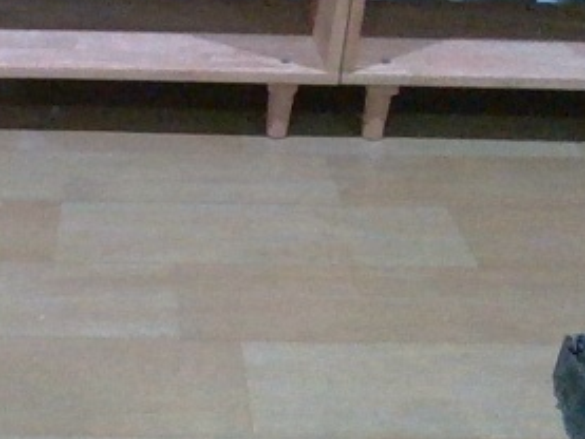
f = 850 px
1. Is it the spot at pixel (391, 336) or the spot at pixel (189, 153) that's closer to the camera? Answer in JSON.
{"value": "spot at pixel (391, 336)"}
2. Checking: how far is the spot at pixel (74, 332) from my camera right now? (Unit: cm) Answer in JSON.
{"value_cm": 84.2}
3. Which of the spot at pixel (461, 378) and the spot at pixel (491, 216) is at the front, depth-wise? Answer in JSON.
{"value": "spot at pixel (461, 378)"}
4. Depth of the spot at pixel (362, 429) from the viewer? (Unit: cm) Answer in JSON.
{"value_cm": 79.5}
